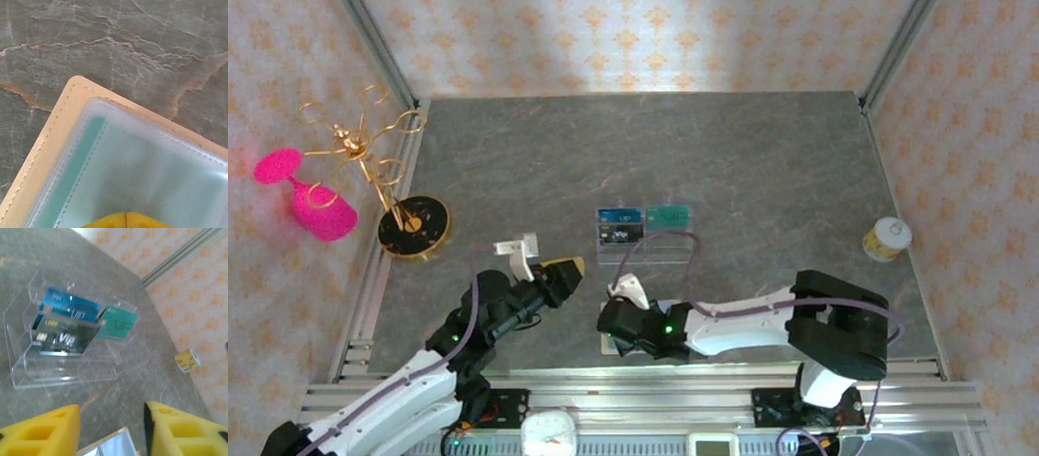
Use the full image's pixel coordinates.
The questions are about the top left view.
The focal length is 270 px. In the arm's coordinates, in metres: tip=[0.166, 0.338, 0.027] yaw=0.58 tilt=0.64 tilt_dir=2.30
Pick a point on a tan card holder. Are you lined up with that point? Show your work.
Tan card holder: at (35, 169)
Spot straight below the gripper: (131, 220)
Gap right in the image: about -0.041 m
Gap up in the image: about 0.020 m
Image right, in the arm's axes = (cos(yaw), sin(yaw)) = (cos(0.58), sin(0.58)) = (0.836, 0.548)
Image up, in the arm's axes = (-sin(yaw), cos(yaw)) = (-0.548, 0.836)
Move = gap right * image right + gap up * image up = -0.041 * (0.836, 0.548) + 0.020 * (-0.548, 0.836) = (-0.045, -0.006) m
Goal = tip + move = (0.166, 0.338) + (-0.045, -0.006) = (0.121, 0.332) m
Length of the move = sqrt((-0.045)^2 + (-0.006)^2) = 0.045 m
Lined up (within 0.02 m)? 0.045 >= 0.02, so no
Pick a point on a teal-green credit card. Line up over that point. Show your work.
Teal-green credit card: at (66, 190)
Spot straight below the gripper: (131, 220)
Gap right in the image: about -0.027 m
Gap up in the image: about 0.012 m
Image right, in the arm's axes = (cos(yaw), sin(yaw)) = (cos(0.58), sin(0.58)) = (0.836, 0.548)
Image up, in the arm's axes = (-sin(yaw), cos(yaw)) = (-0.548, 0.836)
Move = gap right * image right + gap up * image up = -0.027 * (0.836, 0.548) + 0.012 * (-0.548, 0.836) = (-0.029, -0.005) m
Goal = tip + move = (0.166, 0.338) + (-0.029, -0.005) = (0.137, 0.333) m
Length of the move = sqrt((-0.029)^2 + (-0.005)^2) = 0.029 m
Lined up before moving (within 0.02 m)? 0.029 >= 0.02, so no
